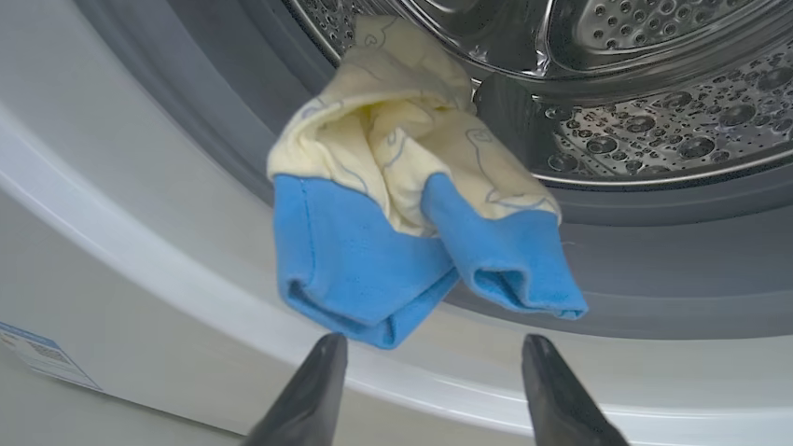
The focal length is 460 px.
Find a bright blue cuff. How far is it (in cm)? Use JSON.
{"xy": [365, 275], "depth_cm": 14.3}
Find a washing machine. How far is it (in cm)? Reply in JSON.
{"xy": [8, 143], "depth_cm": 16.7}
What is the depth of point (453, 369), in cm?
25.1
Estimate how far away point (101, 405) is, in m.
0.40
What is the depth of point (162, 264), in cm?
21.3
